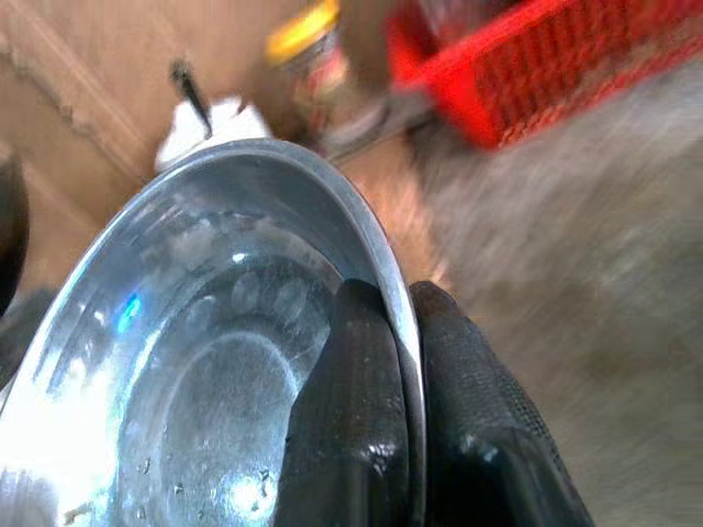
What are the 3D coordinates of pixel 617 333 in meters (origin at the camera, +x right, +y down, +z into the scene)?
(0.101, 0.028, 0.169)

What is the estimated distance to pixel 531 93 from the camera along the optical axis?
281mm

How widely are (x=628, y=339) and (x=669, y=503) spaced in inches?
2.25

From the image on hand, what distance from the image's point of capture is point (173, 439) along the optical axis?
15.4 cm

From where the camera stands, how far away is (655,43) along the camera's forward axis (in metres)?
0.262

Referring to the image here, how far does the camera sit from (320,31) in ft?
1.240

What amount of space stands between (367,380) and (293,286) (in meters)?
0.088

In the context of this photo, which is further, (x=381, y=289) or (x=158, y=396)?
(x=158, y=396)

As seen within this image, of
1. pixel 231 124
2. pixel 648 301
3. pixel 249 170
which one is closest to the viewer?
pixel 249 170

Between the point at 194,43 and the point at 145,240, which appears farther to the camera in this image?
the point at 194,43

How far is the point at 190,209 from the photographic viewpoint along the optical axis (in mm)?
158

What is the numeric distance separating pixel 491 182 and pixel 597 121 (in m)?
0.071

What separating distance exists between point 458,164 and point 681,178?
14.3cm

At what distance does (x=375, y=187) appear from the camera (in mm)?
352

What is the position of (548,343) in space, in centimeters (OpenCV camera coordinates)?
(8.0, 3.4, 18.2)

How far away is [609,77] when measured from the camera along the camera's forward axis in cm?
27.4

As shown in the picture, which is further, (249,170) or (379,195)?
(379,195)

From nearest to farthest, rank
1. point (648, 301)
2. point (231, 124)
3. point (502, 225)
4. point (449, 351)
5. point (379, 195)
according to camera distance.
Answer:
point (449, 351) < point (648, 301) < point (502, 225) < point (379, 195) < point (231, 124)

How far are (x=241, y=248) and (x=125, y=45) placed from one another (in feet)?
1.442

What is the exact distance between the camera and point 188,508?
0.137 meters

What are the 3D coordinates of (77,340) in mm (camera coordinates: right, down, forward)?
(-103, 31, 167)

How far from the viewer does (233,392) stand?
0.480ft

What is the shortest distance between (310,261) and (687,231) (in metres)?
0.158
